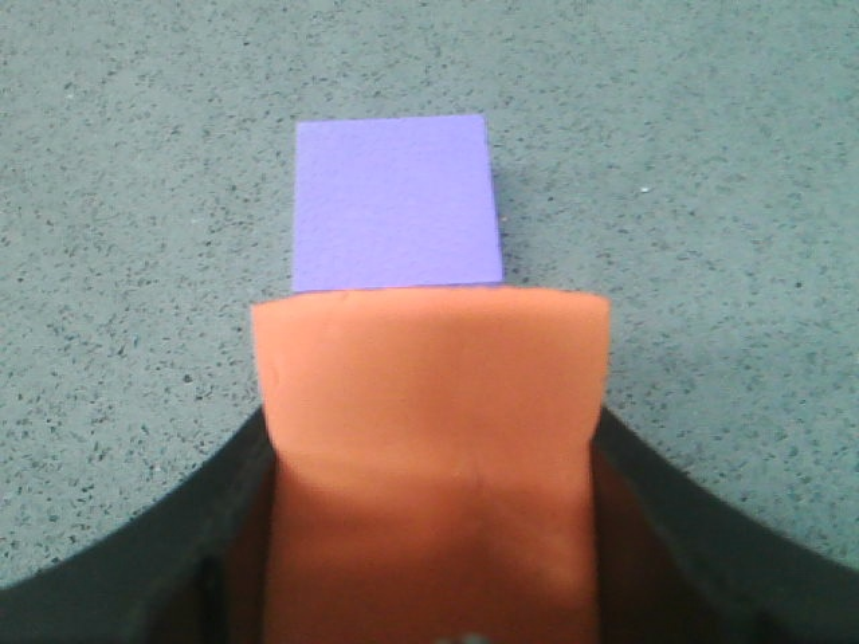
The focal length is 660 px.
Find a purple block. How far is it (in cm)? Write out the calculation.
Location: (395, 204)
Opposite edges: (296, 207), (493, 199)
Span in pixels = √((493 - 296)² + (207 - 199)²) = 197 px
Real span ≈ 5.9 cm
Distance from the camera = focal length · real span / span in pixels = 660 · 5.9 / 197 = 19.8 cm
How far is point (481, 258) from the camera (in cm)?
18.8
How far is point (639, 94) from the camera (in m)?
0.290
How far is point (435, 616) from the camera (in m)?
0.097
